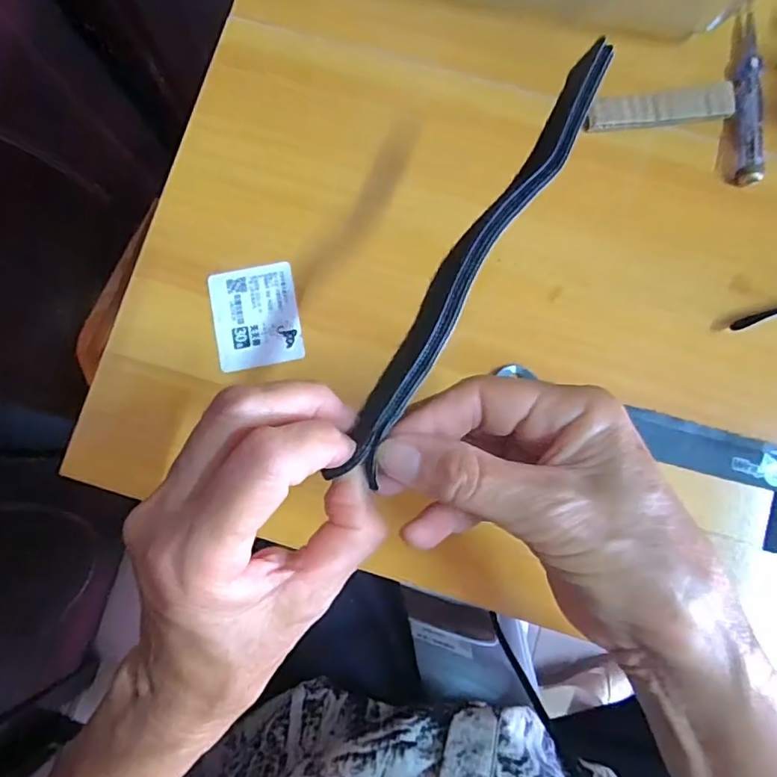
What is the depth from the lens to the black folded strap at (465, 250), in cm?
20.5
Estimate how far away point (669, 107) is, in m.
0.329
